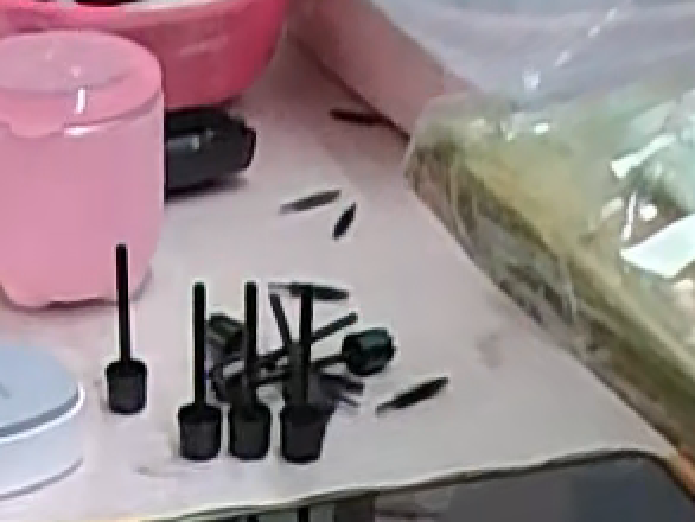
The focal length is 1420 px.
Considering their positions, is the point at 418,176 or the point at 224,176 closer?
the point at 418,176

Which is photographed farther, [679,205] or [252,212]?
[252,212]

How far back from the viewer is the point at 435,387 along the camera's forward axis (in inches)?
20.25

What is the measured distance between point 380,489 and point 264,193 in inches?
9.24

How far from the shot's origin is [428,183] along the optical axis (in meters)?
0.355

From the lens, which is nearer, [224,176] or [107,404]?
[107,404]

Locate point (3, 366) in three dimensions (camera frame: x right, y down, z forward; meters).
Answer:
(-0.117, 0.036, 0.476)

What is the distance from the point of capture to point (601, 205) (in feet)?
0.999

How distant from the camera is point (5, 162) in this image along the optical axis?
1.721ft

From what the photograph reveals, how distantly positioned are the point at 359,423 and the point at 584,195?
0.678 ft

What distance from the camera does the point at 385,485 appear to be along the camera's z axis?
0.443 metres

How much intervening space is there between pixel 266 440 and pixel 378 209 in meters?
0.201

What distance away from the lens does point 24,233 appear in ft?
1.796

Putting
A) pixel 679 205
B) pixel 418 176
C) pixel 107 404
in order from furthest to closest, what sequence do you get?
pixel 107 404, pixel 418 176, pixel 679 205

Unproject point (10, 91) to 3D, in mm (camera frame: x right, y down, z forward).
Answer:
(-123, -63, 515)

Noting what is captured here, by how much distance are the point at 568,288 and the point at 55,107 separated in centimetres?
26.9

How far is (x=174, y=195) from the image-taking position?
2.150ft

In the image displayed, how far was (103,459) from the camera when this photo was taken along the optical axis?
47.3 cm

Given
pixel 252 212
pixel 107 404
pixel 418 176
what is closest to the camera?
pixel 418 176

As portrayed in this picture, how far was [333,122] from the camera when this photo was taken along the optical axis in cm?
74.1

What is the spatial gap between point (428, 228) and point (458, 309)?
0.069m

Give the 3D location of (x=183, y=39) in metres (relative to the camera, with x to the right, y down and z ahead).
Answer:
(-0.077, -0.104, 0.672)

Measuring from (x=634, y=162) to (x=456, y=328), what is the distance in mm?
257
